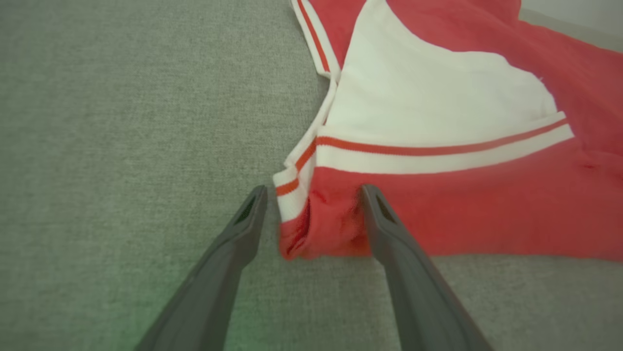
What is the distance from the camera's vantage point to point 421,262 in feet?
0.228

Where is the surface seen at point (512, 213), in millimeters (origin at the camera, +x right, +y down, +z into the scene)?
(110, 15, 125)

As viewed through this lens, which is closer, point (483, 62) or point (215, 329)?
point (215, 329)

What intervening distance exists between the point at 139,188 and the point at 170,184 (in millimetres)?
13

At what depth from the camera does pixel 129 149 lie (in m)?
0.102

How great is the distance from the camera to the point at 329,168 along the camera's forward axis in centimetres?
11.1

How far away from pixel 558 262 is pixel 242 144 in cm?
18.4

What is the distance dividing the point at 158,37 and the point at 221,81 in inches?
2.01

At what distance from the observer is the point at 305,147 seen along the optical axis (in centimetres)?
11.5

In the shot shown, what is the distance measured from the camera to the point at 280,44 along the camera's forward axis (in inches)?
5.70

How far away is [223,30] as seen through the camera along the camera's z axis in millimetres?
142

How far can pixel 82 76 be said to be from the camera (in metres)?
0.112

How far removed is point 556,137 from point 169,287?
0.234m

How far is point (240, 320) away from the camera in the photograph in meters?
0.087

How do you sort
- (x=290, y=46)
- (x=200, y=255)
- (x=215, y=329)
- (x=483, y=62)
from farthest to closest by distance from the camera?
(x=483, y=62) > (x=290, y=46) > (x=200, y=255) > (x=215, y=329)

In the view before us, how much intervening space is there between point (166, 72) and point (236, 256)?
0.108 metres

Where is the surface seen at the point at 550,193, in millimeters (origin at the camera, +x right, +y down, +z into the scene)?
(140, 5, 132)

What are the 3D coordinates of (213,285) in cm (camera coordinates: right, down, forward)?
(-2.8, 2.8, 6.4)

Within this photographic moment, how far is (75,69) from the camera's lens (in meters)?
0.113

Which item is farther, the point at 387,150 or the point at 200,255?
the point at 387,150

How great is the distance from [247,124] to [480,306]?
0.466ft

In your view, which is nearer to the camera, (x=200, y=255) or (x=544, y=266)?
(x=200, y=255)

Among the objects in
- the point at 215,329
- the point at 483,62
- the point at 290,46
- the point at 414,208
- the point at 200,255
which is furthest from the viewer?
the point at 483,62
